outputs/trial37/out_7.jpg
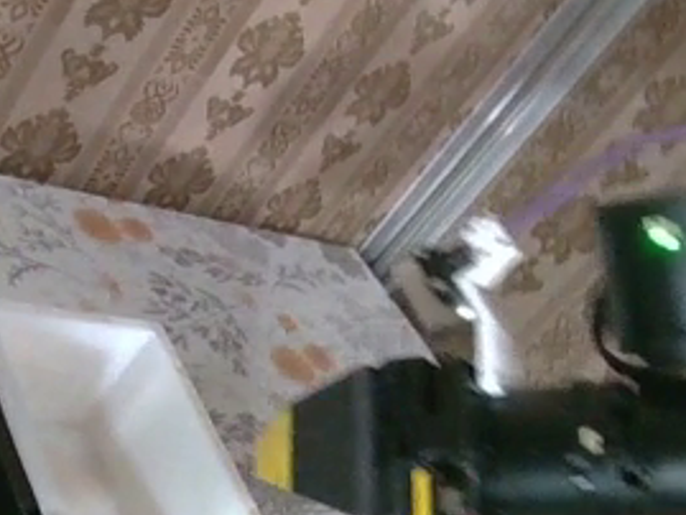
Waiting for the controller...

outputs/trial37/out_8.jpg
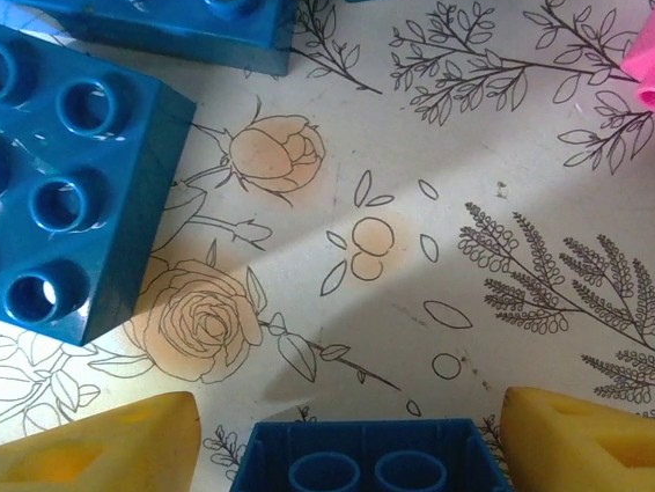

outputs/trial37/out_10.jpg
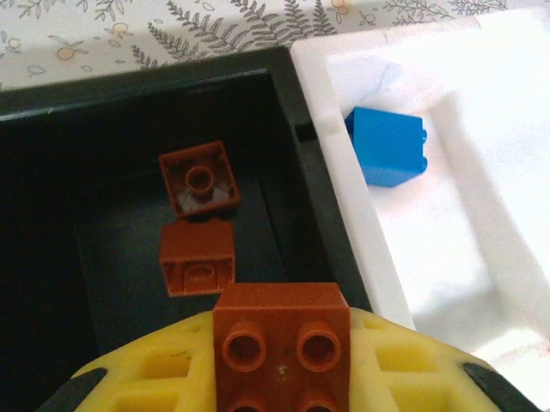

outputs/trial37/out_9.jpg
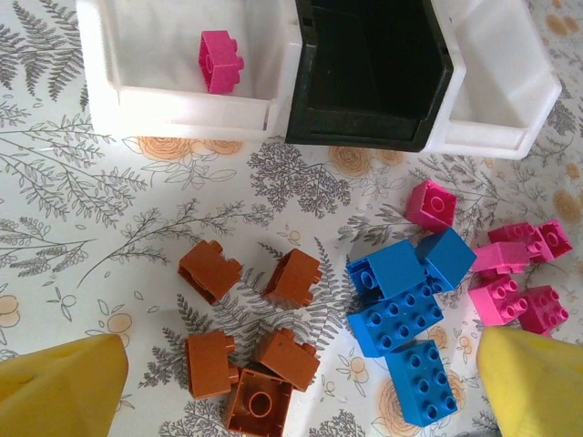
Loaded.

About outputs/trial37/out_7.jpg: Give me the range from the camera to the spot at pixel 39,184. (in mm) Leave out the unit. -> 727
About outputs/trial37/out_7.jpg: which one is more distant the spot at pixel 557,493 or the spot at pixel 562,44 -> spot at pixel 562,44
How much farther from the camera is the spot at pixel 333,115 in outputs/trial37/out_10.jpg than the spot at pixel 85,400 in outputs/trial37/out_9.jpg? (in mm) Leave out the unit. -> 42
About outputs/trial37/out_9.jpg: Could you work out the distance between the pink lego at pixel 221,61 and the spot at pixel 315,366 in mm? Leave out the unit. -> 212
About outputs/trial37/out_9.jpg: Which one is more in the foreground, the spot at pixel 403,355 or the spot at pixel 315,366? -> spot at pixel 315,366
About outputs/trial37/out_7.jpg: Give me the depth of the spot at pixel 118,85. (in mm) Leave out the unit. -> 723
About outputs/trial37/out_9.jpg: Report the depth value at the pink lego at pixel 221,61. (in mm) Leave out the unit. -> 251
